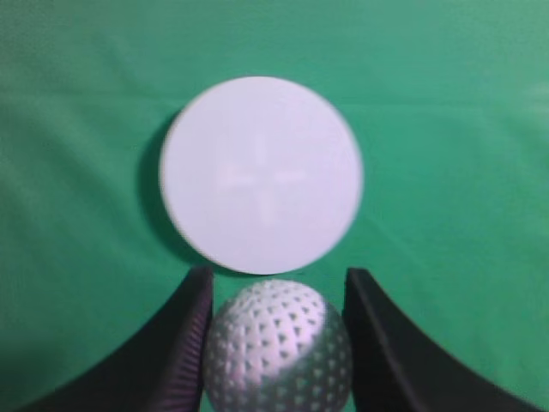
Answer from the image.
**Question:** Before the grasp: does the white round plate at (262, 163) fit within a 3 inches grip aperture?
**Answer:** Nope

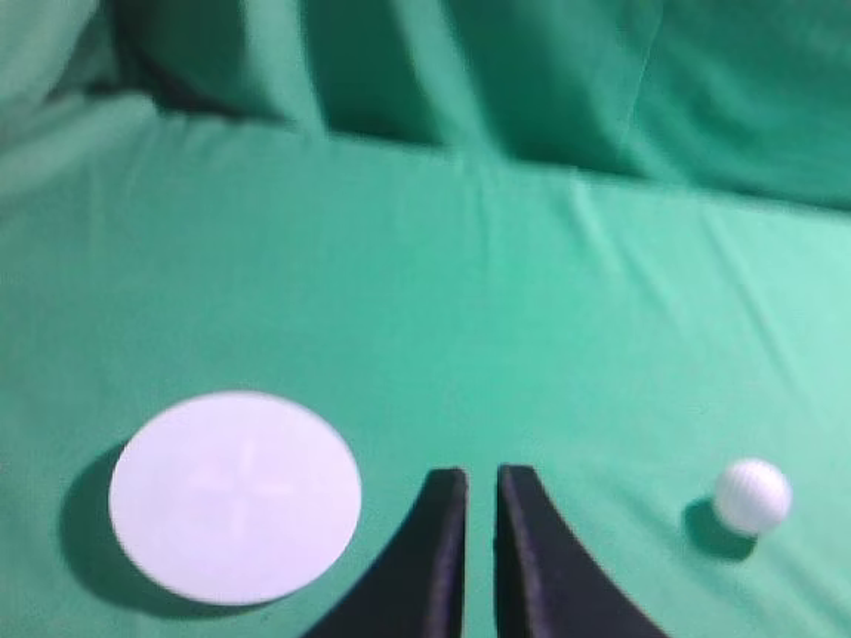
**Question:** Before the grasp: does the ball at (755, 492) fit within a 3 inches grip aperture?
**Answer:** Yep

